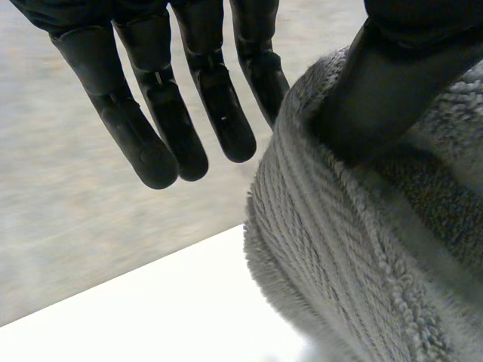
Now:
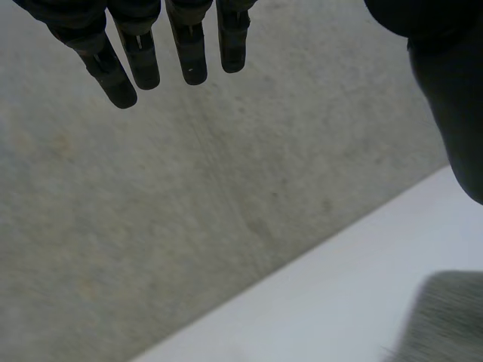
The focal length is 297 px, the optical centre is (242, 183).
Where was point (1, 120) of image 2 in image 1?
out of view
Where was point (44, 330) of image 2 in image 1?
out of view
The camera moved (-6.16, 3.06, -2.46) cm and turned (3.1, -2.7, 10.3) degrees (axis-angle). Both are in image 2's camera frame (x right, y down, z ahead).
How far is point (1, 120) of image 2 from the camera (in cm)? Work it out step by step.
Same point in image 1: out of view, so can't triangulate
Depth ~ 52.8 cm
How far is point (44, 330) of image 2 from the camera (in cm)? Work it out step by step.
Same point in image 1: out of view, so can't triangulate
Depth ~ 53.3 cm
